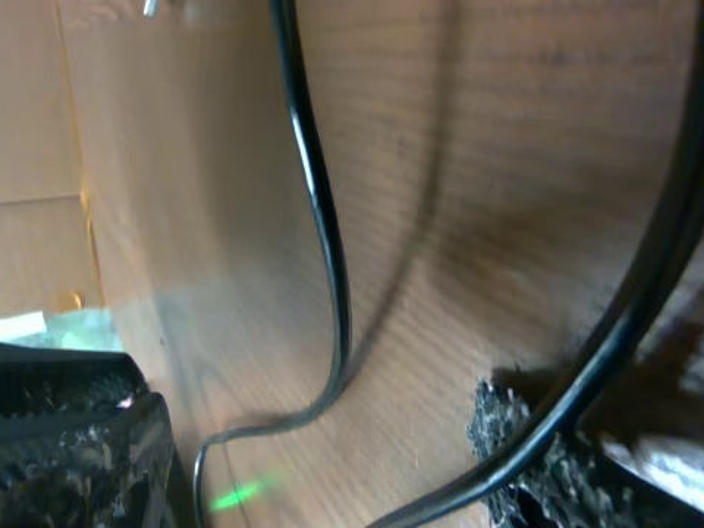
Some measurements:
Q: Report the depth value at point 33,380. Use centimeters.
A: 14.7 cm
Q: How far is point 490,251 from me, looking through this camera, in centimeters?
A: 8.9 cm
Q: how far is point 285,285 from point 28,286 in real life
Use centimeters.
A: 75.4 cm
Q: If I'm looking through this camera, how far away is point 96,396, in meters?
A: 0.154 m
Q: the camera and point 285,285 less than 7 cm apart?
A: Nope
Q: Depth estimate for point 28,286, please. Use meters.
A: 0.730 m
